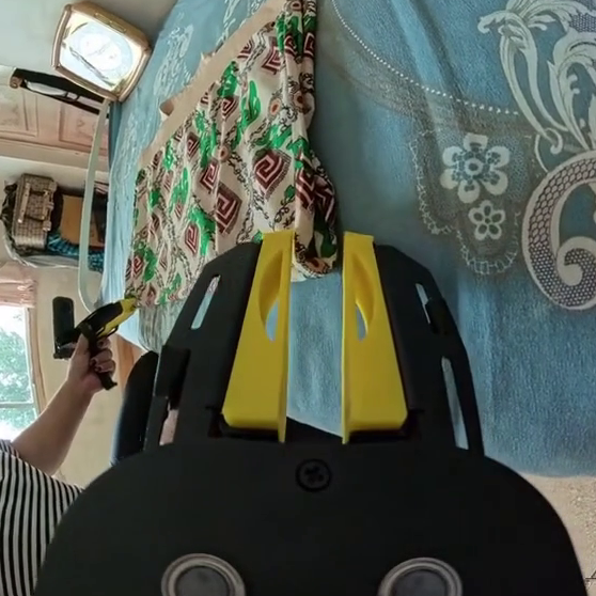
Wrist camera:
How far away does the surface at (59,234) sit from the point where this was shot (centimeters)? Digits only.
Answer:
190
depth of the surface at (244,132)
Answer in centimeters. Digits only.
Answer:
26
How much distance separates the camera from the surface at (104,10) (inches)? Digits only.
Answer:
21
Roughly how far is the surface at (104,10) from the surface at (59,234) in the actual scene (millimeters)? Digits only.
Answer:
1902
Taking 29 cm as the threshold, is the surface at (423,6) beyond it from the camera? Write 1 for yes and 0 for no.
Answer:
0
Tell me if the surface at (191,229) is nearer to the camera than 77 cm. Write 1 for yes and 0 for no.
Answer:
1
